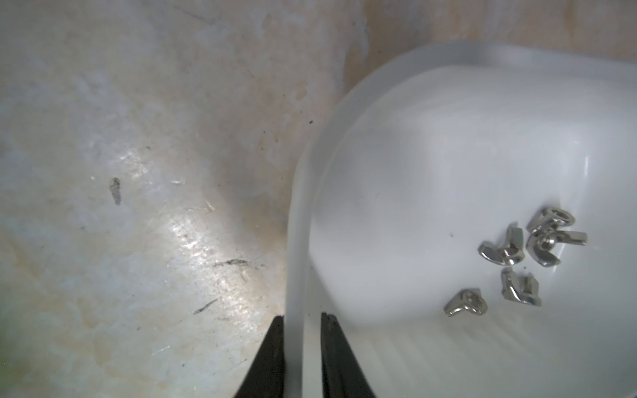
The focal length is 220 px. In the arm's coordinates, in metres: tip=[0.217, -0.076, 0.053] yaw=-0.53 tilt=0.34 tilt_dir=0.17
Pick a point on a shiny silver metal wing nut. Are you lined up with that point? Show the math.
Shiny silver metal wing nut: pixel (467, 301)
Where the gripper would land: (293, 273)
Offset right in the picture ≈ 0.130 m
Offset up in the picture ≈ -0.040 m
Picture right, in the arm's axes = (cos(yaw), sin(yaw)) = (cos(-0.53), sin(-0.53)) = (0.863, -0.506)
Picture up, in the arm's axes = (-sin(yaw), cos(yaw)) = (0.506, 0.863)
Move = offset right * picture right + offset up * picture up = 0.130 * (0.863, -0.506) + (-0.040) * (0.506, 0.863) = (0.092, -0.100) m
New position = tip + move = (0.217, -0.076) + (0.092, -0.100) = (0.309, -0.176) m
Distance to move = sqrt(0.092^2 + (-0.100)^2) = 0.136 m
Lined up (within 0.02 m)? 0.136 >= 0.02, so no
